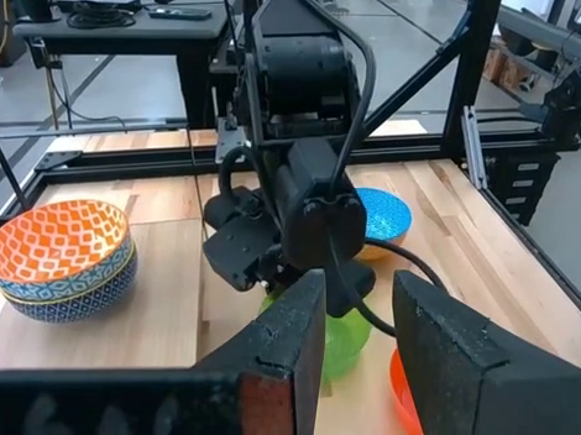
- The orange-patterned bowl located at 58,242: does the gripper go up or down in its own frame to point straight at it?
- Down
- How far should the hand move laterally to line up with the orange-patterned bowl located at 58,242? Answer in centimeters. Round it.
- Left by 27 cm
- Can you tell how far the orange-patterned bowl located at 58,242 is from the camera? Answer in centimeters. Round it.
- ~40 cm
